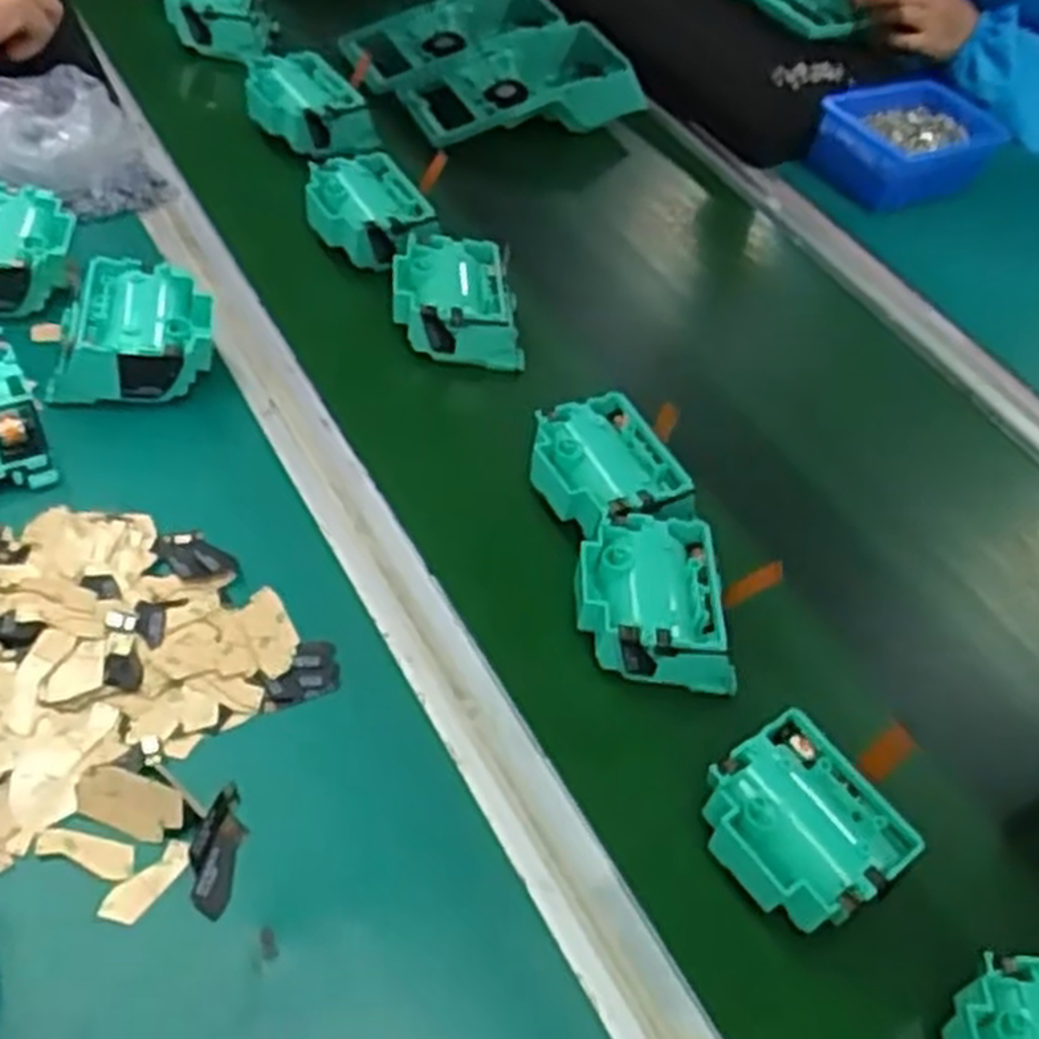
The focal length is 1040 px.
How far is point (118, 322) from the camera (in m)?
0.52
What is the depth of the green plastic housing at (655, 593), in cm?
49.0
